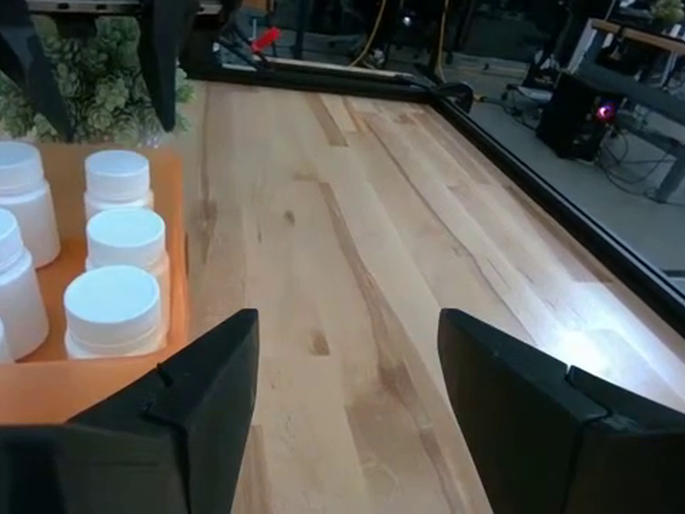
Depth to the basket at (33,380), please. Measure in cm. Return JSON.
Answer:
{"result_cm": 15.5}
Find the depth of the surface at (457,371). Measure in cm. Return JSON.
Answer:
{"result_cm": 9.8}
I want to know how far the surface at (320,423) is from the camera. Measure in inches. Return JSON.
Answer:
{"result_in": 9.3}
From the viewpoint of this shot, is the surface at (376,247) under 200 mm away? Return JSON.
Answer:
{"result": false}
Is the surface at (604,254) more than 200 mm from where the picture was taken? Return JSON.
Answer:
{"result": true}
